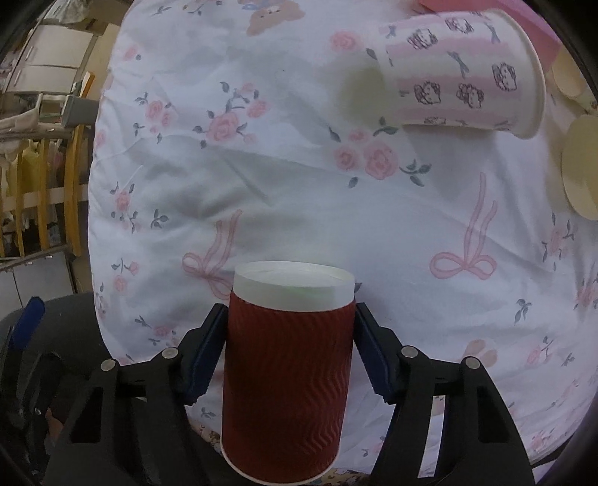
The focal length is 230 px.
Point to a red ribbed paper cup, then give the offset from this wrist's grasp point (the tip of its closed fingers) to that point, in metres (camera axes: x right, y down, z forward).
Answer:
(288, 378), offset (-0.002, 0.016, -0.047)

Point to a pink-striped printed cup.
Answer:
(464, 75)

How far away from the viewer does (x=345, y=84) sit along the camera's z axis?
101 millimetres

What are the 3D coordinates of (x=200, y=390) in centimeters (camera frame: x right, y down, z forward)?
(-3.3, 5.3, 6.8)

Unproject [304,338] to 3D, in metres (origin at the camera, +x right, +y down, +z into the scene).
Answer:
(0.005, 0.034, 0.082)

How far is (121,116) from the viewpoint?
0.141 metres

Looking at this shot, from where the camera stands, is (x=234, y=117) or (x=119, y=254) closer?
(x=234, y=117)

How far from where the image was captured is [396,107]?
74 mm

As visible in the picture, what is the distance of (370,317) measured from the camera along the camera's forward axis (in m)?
0.096

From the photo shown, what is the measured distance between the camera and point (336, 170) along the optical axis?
11.5 cm

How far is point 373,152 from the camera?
4.21 inches

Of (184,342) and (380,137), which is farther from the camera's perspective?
(380,137)

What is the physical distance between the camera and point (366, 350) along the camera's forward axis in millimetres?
86

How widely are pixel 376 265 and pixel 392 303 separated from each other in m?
0.025

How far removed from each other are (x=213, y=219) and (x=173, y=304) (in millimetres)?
80

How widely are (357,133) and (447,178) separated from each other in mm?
54

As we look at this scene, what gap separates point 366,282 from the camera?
0.403ft

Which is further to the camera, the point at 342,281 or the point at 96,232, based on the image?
the point at 96,232

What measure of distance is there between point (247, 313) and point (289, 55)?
0.145 metres
